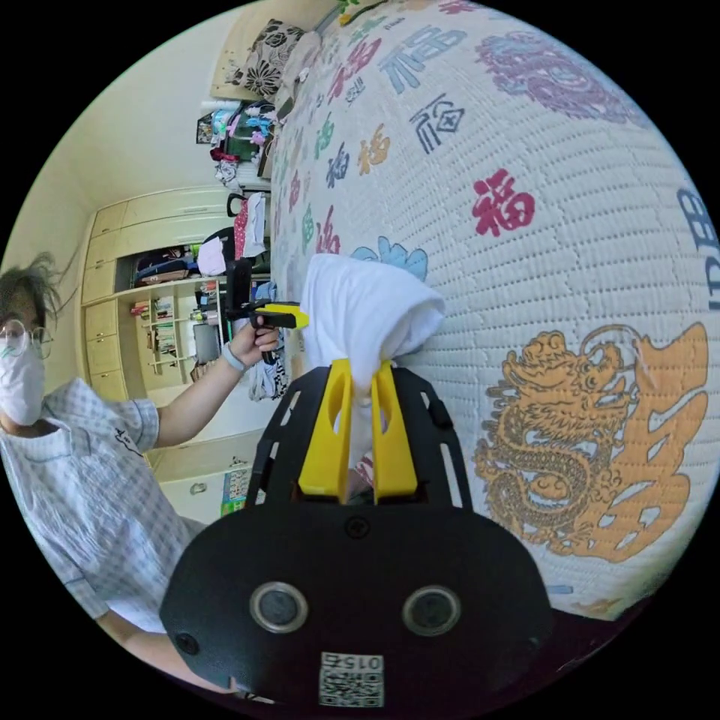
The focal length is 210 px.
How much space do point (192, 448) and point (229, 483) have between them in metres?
1.210

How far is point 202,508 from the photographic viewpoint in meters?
1.231

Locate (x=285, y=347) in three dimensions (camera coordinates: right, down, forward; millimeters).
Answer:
(-255, -60, 710)

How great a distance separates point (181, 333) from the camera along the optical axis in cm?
205.0

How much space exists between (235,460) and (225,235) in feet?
7.403

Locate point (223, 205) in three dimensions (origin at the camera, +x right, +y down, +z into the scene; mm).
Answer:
(-1486, -1750, 1649)

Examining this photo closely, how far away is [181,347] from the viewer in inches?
81.65

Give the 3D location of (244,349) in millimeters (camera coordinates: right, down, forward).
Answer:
(-205, -28, 349)

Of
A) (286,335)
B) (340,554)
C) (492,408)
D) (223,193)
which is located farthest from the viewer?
(223,193)

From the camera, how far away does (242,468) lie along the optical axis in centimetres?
184.6

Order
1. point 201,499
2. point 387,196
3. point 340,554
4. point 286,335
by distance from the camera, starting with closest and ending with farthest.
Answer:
point 340,554 < point 387,196 < point 286,335 < point 201,499

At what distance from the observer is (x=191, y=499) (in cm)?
130.9

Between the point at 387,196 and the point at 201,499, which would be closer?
the point at 387,196

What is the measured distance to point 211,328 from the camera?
2.110 metres

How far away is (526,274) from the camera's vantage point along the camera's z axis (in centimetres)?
8.9

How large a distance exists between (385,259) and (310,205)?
281 millimetres

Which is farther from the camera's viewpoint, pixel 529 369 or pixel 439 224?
pixel 439 224

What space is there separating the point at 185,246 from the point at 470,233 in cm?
274.3

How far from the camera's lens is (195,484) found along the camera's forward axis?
1533mm

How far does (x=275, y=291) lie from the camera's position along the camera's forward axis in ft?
2.350

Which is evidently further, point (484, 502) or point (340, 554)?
point (484, 502)

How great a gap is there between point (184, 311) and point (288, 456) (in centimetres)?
300.2

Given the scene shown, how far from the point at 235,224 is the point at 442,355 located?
1.926 meters
